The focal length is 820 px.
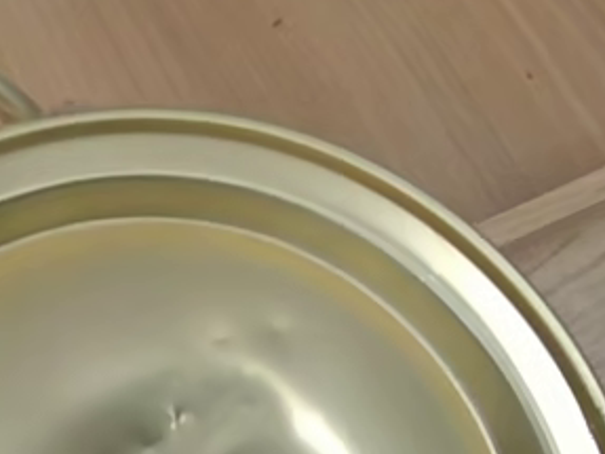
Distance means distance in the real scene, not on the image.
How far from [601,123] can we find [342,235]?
151 mm

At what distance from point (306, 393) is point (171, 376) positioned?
0.079 ft

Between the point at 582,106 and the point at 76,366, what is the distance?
19.3cm

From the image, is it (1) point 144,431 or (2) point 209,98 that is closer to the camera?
(1) point 144,431

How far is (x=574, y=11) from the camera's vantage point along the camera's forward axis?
28.8 centimetres

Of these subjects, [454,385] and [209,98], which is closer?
[454,385]

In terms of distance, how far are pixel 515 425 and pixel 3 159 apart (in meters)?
0.104

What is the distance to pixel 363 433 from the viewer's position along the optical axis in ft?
0.468

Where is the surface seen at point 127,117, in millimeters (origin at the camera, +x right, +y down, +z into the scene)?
(-32, -20, 151)

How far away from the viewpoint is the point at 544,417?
0.147 meters

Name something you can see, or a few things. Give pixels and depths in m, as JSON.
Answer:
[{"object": "lid", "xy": [163, 317], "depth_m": 0.146}]

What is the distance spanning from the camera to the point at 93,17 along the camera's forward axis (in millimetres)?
270

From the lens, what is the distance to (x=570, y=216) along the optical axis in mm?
228

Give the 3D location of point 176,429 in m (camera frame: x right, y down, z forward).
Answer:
(-0.022, 0.035, 0.140)

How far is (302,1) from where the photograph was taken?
28.0 cm

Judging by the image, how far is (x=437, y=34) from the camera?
10.99 inches

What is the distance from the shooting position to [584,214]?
0.232 metres
